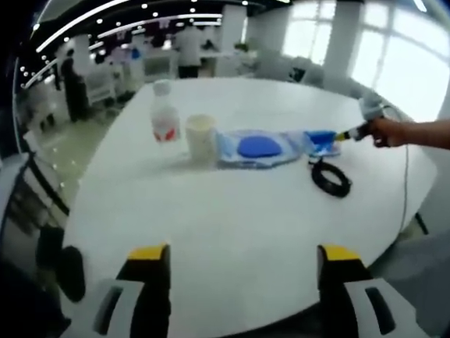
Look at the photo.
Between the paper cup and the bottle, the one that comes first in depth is the bottle.
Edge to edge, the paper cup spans 5.9 cm.
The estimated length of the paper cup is 10.6 cm.
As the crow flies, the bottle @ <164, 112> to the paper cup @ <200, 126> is 8.2 cm.
